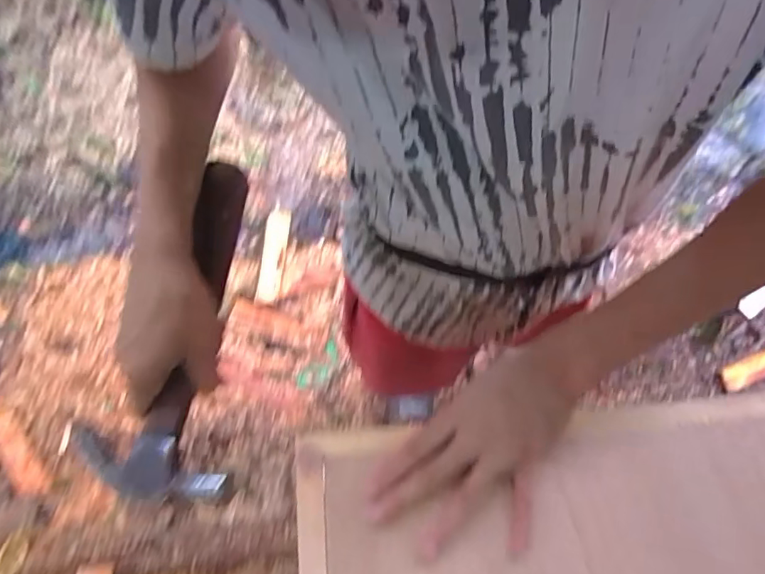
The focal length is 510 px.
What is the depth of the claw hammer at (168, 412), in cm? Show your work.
Edge pixels: (209, 162), (192, 503)
Actual span across the line of sight ≈ 27.9 cm
Span in the image = √((209 - 192)² + (503 - 162)²) = 341 px
Depth = focal length × actual span / span in the image = 510 × 27.9 / 341 = 41.7 cm
